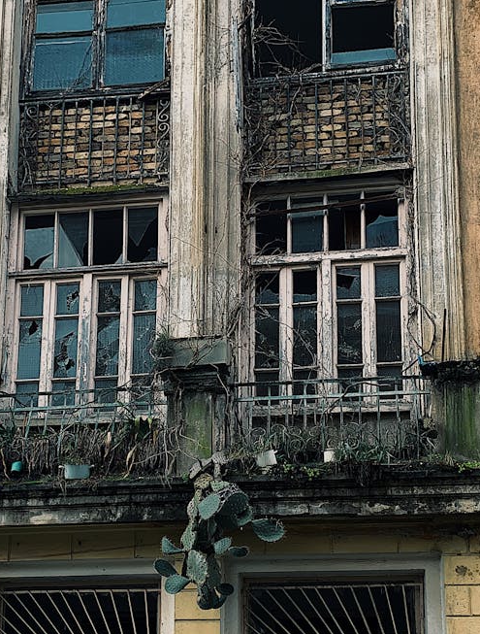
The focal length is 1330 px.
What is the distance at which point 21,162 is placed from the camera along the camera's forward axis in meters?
13.2

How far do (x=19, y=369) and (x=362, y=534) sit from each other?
3703mm

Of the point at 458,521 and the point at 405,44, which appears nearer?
the point at 458,521

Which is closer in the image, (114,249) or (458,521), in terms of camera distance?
(458,521)

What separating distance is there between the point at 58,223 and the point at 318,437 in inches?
142

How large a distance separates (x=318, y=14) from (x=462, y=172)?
251cm

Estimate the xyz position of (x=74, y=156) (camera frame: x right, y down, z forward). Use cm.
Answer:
(-165, -159, 1319)

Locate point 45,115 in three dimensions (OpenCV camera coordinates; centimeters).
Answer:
(-197, -204, 1340)

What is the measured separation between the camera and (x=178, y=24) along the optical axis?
13.3 m

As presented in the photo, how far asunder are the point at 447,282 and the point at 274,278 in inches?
66.9

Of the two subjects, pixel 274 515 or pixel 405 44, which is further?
pixel 405 44

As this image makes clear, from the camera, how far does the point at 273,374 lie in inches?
486

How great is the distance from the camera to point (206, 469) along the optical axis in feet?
35.1

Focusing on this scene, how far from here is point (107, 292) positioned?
12.9 metres

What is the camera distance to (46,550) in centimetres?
1165

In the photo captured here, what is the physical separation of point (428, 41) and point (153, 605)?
5.88 meters

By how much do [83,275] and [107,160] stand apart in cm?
118

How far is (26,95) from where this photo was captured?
13.5 meters

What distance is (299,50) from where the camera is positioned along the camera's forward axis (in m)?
13.4

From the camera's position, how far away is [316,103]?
511 inches

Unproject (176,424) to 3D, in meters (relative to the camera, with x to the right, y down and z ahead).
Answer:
(-0.54, 0.93, 11.45)
